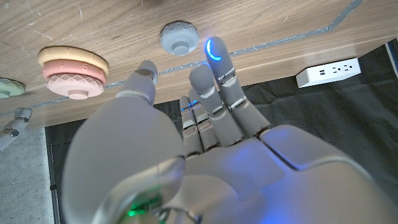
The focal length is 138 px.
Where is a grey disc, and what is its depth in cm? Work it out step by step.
Pixel: (178, 38)
Endpoints: (160, 38), (199, 38)
Size in pixels = 199 - 160 = 39 px
Real size: about 5.7 cm
Distance = focal length * real size / size in pixels = 138 * 5.7 / 39 = 20.2 cm
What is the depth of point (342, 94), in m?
0.468
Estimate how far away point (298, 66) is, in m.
0.422
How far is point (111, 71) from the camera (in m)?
0.294
